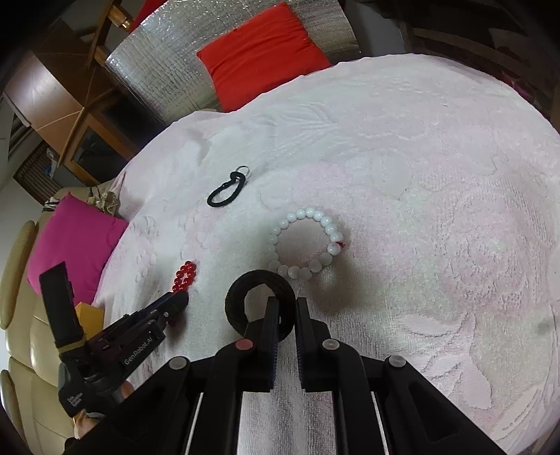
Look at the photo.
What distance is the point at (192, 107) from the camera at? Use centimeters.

79.3 centimeters

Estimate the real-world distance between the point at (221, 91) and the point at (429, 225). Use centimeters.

76.1 centimeters

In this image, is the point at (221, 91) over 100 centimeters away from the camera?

no

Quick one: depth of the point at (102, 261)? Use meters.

0.458 meters

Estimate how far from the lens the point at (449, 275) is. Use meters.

0.110 meters

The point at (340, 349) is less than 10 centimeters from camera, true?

yes

